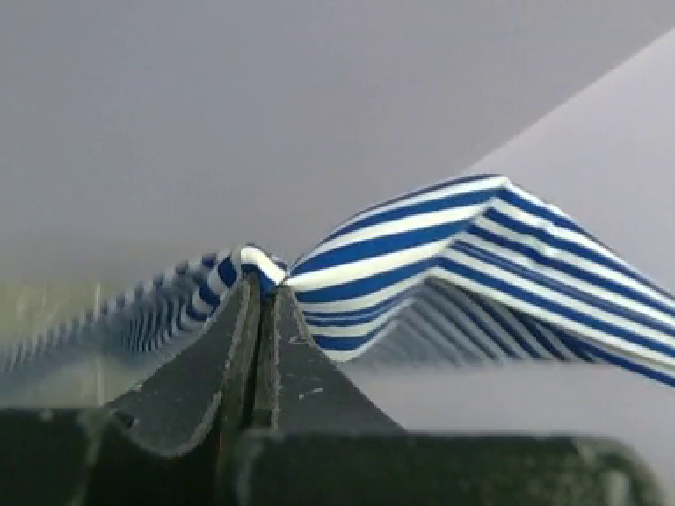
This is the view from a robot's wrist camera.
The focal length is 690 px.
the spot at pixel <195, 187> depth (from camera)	68.2 cm.
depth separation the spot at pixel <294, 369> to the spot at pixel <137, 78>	40.7 cm.
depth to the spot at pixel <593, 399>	80.7 cm.
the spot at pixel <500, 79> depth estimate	72.8 cm.
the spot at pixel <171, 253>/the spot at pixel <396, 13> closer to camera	The spot at pixel <396, 13>.
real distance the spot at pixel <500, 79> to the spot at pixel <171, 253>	41.4 cm.
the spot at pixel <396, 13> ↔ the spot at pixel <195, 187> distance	26.3 cm.
